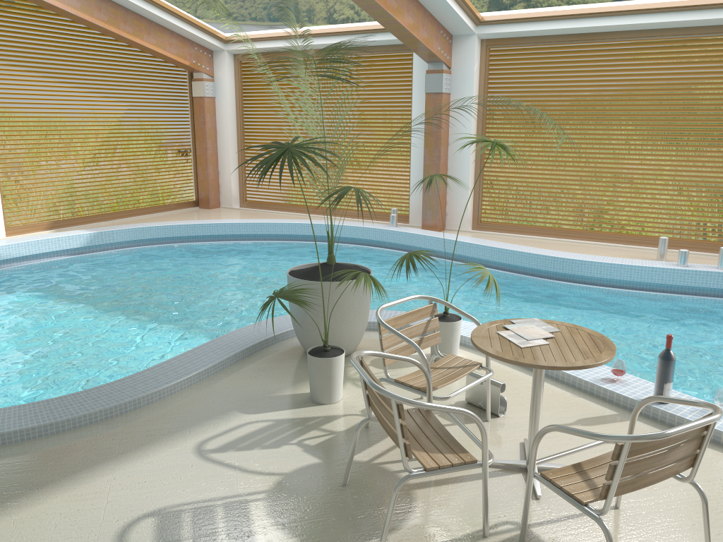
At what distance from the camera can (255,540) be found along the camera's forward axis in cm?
273

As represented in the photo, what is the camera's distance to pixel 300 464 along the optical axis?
3343 millimetres

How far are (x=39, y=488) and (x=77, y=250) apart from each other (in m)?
7.17

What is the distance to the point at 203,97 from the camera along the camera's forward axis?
12131 millimetres

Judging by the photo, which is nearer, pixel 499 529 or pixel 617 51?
pixel 499 529

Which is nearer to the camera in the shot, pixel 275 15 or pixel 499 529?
pixel 499 529

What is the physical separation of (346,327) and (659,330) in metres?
3.50

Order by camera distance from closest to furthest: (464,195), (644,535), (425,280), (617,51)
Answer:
(644,535) < (425,280) < (617,51) < (464,195)

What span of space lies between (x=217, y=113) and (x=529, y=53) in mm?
6116

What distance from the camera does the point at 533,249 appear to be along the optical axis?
27.9ft

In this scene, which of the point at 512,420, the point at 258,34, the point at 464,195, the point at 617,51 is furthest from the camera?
the point at 258,34

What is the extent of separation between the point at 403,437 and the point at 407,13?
280 inches

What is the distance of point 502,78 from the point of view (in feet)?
32.6

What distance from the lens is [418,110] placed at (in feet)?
33.7

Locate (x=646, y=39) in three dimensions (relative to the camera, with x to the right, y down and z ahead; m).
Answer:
(3.92, -3.19, 8.61)

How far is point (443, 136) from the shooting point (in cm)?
989

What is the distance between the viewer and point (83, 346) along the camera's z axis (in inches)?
226

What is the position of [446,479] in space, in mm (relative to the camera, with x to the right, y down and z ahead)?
(436, 1069, 3207)

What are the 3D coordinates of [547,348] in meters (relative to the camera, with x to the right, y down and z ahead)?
(0.90, 0.38, 3.02)

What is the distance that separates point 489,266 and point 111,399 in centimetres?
611

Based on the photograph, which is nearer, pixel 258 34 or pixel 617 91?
pixel 617 91

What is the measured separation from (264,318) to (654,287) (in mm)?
4776

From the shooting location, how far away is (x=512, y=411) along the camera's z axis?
3.95 metres
